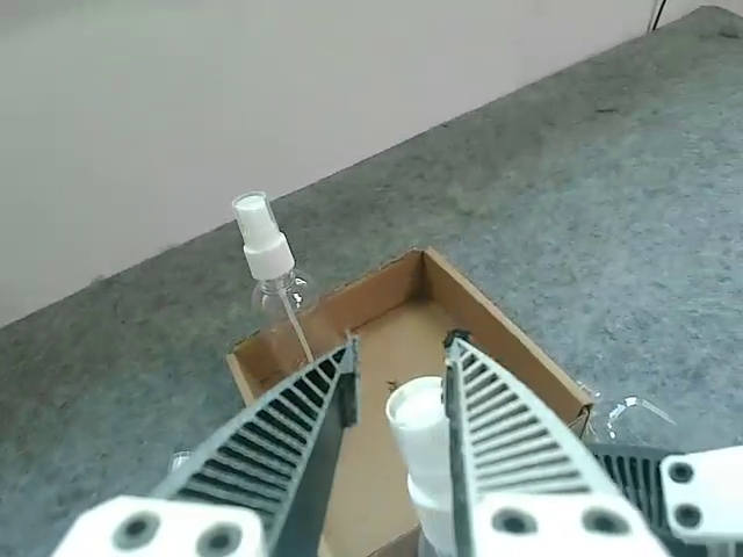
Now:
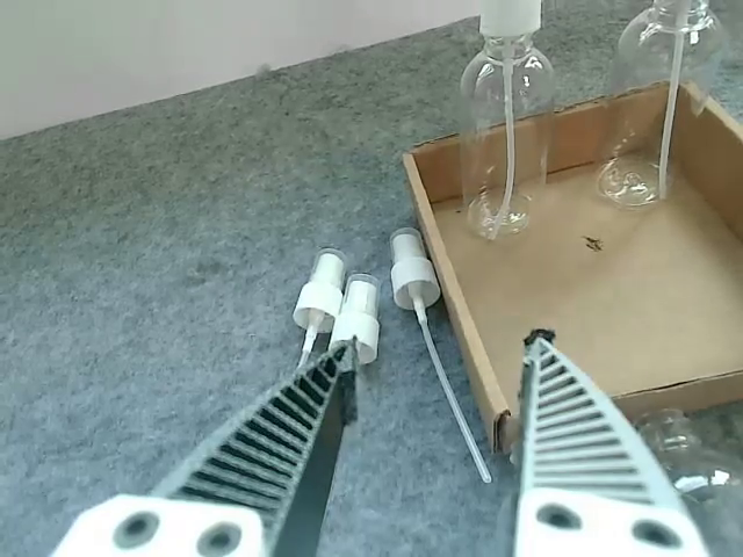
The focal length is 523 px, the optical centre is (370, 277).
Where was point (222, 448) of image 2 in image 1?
on the gripper
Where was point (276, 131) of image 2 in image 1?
[117, 340]
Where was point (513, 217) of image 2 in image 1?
hidden
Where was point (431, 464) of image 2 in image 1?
out of view
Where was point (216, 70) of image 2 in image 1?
[49, 292]
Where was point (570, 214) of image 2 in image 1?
[373, 364]
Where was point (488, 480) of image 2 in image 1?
out of view
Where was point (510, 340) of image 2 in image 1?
[345, 490]
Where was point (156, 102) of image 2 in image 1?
out of view
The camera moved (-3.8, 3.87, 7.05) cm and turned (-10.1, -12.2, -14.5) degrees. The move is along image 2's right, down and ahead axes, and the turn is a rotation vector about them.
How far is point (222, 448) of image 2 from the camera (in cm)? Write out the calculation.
Match in image 1: it moves with the camera, so can't triangulate
Depth by eye ≈ 9.0 cm
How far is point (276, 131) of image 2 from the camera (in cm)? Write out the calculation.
Match in image 1: (117, 340)
Lens distortion: small
Without the rotation = (117, 340) rotated by (10.1, 12.2, 14.5) degrees = (246, 200)
Shift in y = 200 - 131 = 69 px
Pixels from centre = 200 - 277 = -77 px
Depth = (focal length × move down - pixels from centre × move ahead) / shift = (523 × 3.87 - (-77) × 7.05) / 69 = (2024.01 - (-542.85)) / 69 = 2566.86 / 69 = 37.2 cm
